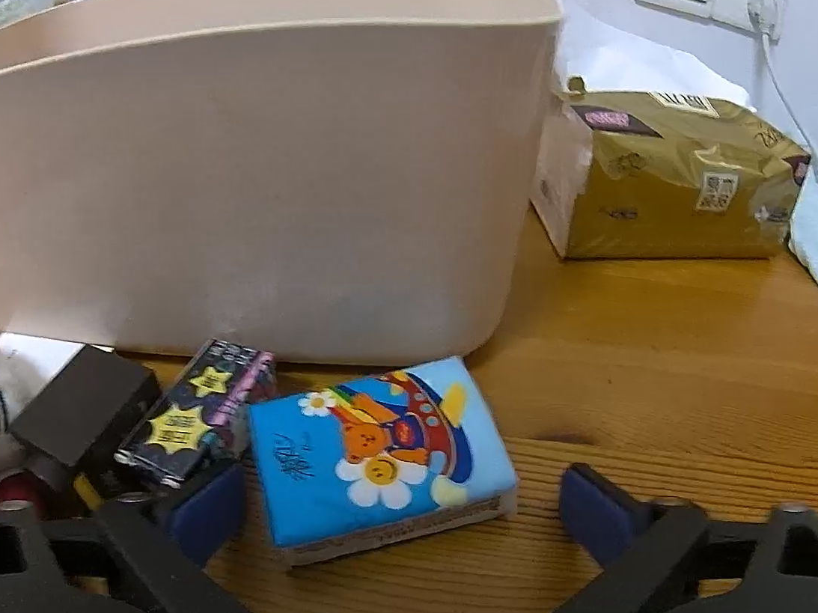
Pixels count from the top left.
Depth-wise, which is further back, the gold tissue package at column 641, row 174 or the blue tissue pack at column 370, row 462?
I think the gold tissue package.

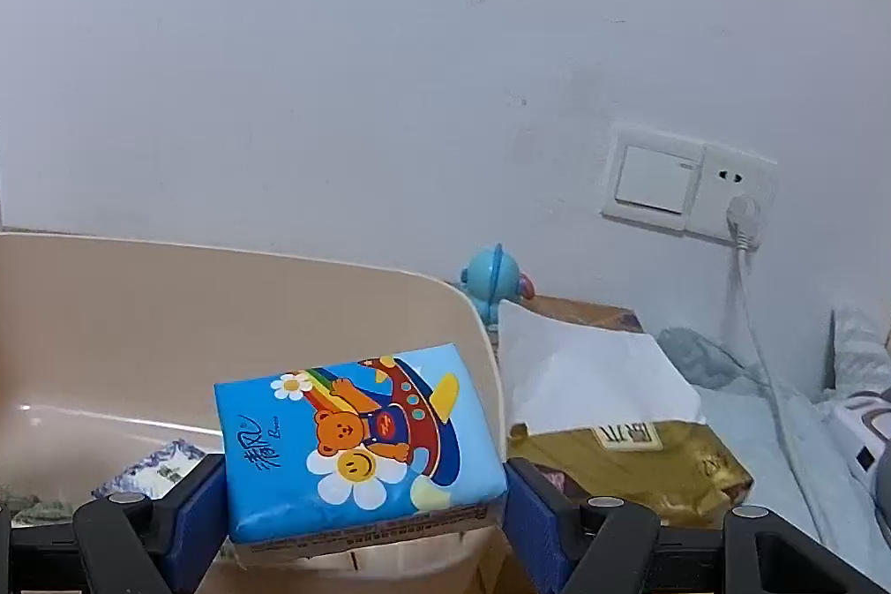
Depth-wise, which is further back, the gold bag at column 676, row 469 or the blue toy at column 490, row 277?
I think the blue toy.

